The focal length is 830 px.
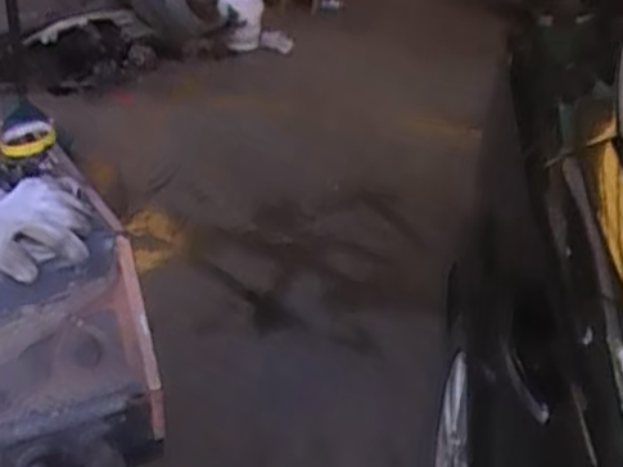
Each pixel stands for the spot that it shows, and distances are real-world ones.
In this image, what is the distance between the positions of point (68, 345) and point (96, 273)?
0.100 metres

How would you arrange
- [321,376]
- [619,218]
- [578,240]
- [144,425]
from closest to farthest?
[144,425]
[619,218]
[578,240]
[321,376]

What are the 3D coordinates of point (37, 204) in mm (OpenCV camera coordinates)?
(-339, -36, 1027)

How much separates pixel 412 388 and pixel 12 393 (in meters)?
1.459

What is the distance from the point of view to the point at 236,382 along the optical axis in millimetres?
2517

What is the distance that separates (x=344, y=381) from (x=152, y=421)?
4.314ft

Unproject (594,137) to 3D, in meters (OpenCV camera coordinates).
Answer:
(0.473, -0.160, 1.396)

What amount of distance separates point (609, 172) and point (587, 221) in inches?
8.22

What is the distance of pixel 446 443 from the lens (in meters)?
1.729

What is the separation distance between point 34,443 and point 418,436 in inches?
49.53

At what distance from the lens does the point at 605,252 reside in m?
1.688

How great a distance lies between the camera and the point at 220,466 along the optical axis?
2.094 meters

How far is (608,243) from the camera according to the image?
1.646 metres

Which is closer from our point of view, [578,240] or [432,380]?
[578,240]

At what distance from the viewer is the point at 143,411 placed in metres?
1.117

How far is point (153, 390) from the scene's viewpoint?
112.0cm

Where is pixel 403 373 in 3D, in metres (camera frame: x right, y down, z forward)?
(0.264, 0.402, 2.380)

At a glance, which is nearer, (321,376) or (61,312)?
(61,312)

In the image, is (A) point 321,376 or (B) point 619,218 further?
(A) point 321,376

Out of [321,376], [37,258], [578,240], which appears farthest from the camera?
[321,376]

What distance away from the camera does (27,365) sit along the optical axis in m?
1.042

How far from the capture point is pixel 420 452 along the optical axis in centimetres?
207.1

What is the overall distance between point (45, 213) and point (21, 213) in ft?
0.094
